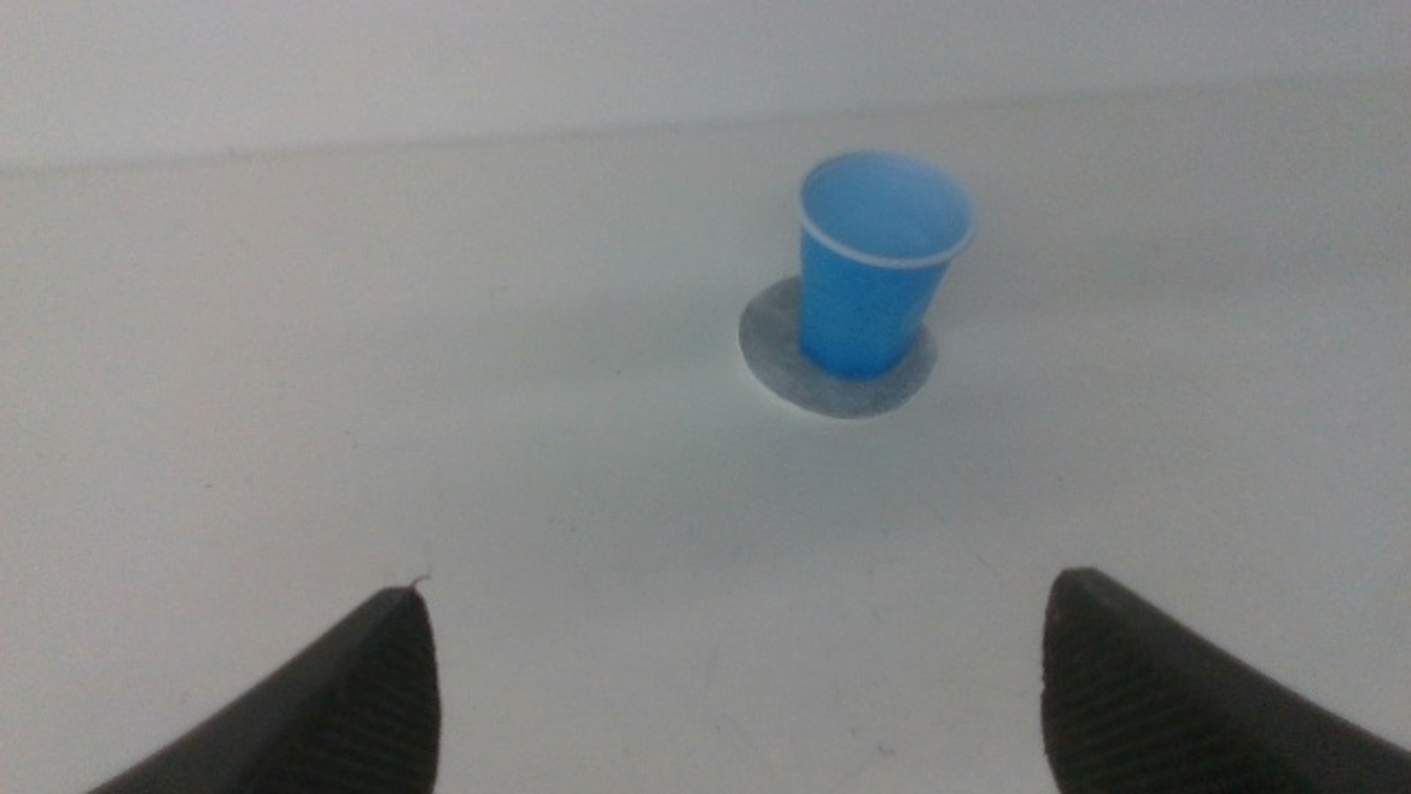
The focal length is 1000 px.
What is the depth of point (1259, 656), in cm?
36.2
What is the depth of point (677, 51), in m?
0.537
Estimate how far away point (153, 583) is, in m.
0.355
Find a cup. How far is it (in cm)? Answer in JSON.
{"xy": [885, 208], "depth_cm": 42.5}
